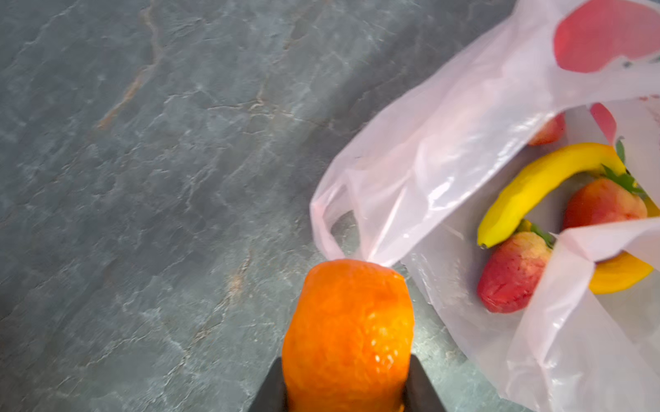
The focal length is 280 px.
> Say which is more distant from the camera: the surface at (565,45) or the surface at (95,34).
the surface at (95,34)
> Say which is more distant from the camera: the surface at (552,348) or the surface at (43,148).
the surface at (43,148)
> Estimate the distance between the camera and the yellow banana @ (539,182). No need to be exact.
roughly 252 millimeters
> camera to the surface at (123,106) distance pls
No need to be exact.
roughly 244 millimeters
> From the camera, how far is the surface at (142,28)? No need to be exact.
roughly 254 millimeters
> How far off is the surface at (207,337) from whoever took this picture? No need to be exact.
roughly 226 millimeters
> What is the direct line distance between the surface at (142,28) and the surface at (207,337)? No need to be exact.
roughly 256 millimeters
